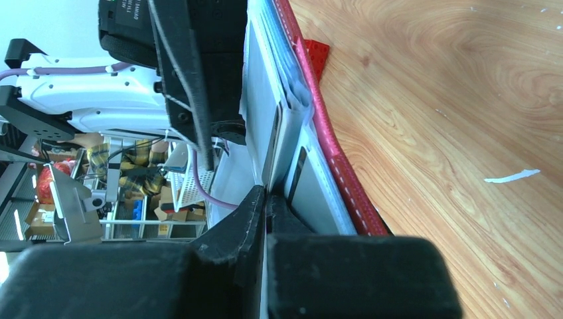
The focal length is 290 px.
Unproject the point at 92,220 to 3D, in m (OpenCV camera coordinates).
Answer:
(-0.515, 0.174, 0.781)

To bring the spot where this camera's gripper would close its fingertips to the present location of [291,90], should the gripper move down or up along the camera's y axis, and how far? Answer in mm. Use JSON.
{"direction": "up", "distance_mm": 41}

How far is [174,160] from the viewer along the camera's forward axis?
87.5 cm

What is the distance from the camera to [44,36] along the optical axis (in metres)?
0.57

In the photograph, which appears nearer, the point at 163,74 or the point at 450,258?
the point at 163,74

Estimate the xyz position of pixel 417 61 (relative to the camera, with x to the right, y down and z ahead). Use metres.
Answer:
(0.139, -0.096, 0.282)

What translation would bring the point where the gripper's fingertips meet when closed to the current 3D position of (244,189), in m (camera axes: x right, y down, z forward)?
(-0.076, 0.059, 0.540)

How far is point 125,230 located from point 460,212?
16.128 feet

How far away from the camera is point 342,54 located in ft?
1.30

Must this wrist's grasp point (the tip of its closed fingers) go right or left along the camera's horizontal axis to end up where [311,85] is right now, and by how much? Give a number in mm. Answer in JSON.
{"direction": "right", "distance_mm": 17}

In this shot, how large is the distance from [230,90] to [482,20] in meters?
0.21

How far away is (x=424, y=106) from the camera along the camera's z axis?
10.61 inches

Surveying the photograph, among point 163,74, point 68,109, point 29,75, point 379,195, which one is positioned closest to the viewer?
point 163,74

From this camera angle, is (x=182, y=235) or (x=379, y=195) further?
(x=182, y=235)

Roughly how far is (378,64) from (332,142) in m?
0.28

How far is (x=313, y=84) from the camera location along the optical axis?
0.323 ft

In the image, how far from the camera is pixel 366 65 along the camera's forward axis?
349mm

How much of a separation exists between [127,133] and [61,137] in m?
0.25

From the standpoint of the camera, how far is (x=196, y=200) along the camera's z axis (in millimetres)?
974

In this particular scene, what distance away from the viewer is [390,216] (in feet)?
0.96

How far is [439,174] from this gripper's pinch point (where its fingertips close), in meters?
0.18

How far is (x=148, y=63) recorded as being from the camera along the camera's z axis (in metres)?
0.27

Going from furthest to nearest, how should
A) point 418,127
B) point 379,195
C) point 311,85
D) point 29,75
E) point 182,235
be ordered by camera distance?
1. point 182,235
2. point 29,75
3. point 379,195
4. point 418,127
5. point 311,85

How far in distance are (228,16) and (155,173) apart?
1451mm

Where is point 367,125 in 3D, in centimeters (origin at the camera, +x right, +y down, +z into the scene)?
(10.5, -3.9, 33.7)

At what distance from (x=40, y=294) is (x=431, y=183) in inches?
10.92

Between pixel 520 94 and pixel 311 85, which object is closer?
pixel 311 85
